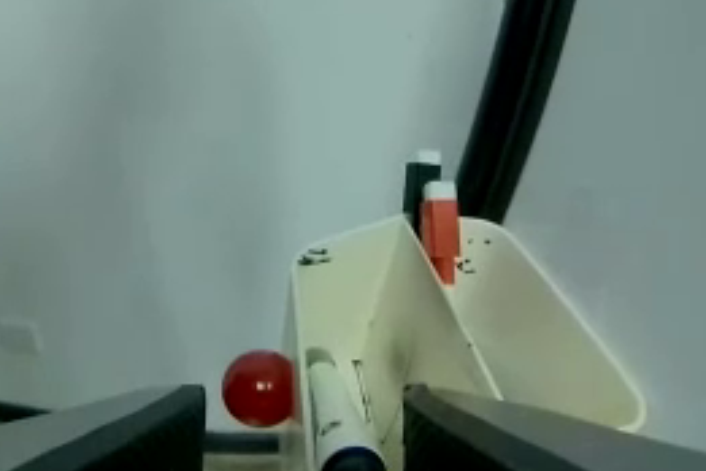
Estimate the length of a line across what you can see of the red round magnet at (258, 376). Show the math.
Physical size ~ 2.8 cm
Edge pixels: (258, 350), (258, 426)
Apparent size = 426 - 350 = 76 px
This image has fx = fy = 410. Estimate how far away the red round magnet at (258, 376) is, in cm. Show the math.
Distance = focal length * physical size / apparent size = 410 * 2.8 / 76 = 15.1 cm
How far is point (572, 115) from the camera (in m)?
0.15
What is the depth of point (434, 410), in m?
0.09
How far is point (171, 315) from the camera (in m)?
0.75
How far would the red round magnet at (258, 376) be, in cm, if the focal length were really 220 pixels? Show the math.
Distance = focal length * physical size / apparent size = 220 * 2.8 / 76 = 8.1 cm
